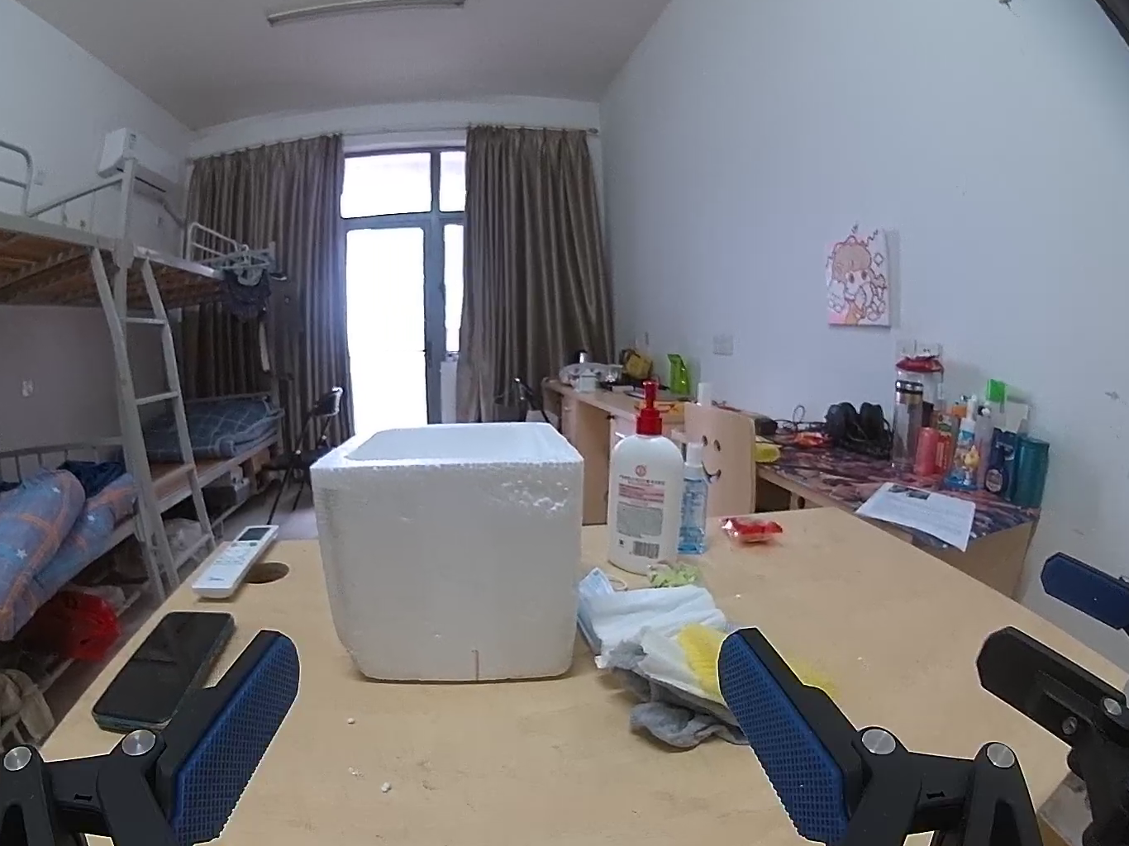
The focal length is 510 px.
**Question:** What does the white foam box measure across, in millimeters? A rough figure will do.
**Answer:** 168 mm

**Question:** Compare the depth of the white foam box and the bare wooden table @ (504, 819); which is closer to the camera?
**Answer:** The bare wooden table

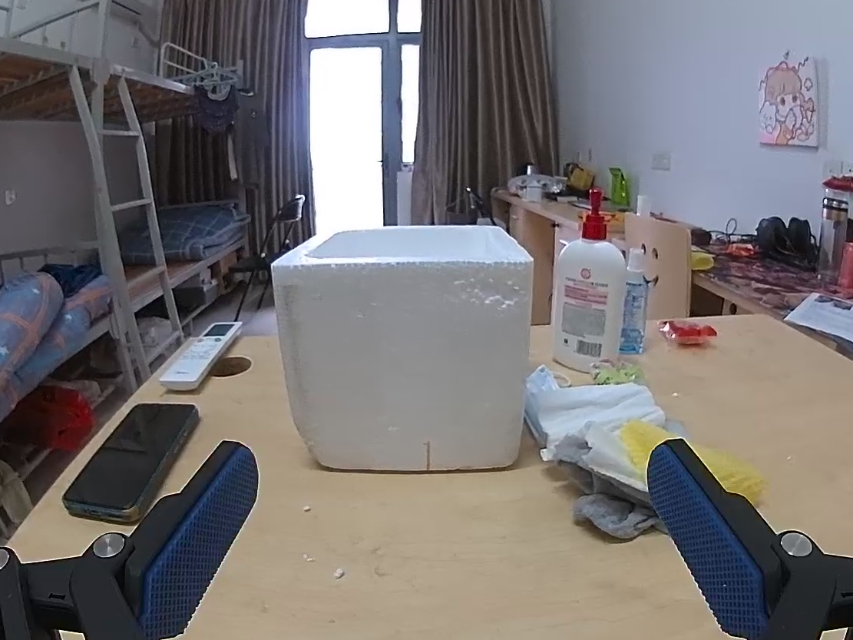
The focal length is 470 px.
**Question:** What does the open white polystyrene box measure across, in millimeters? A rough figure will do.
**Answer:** 167 mm

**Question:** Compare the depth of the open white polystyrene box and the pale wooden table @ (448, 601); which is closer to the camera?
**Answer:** The pale wooden table

